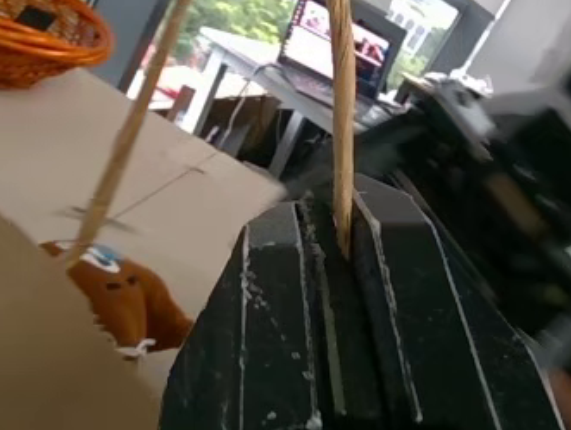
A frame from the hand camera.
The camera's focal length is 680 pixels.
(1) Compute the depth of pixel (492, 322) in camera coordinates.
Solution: The camera is 0.066 metres from pixel (492, 322).
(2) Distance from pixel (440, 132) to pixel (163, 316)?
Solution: Roughly 0.205 metres in a straight line.
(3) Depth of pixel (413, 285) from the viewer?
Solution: Approximately 0.067 metres.
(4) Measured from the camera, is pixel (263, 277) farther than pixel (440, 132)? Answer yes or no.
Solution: No.
